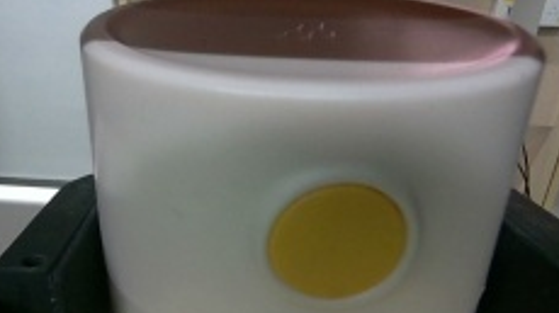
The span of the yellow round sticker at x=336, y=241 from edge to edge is 16 mm.
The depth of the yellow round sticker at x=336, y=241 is 59 mm.
